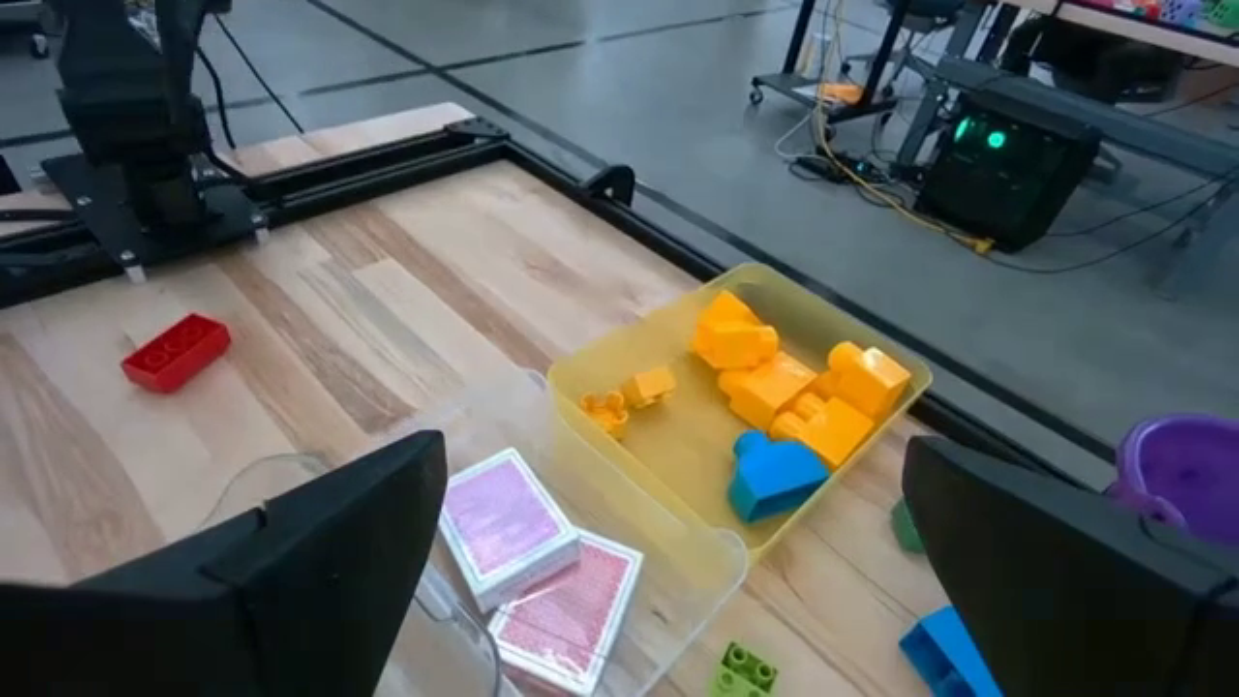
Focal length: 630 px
The red brick width?
1) 41 millimeters 2) 67 millimeters
1) 41 millimeters
Tell me which of the cards and the red brick sits nearer to the lens.
1) the red brick 2) the cards
2) the cards
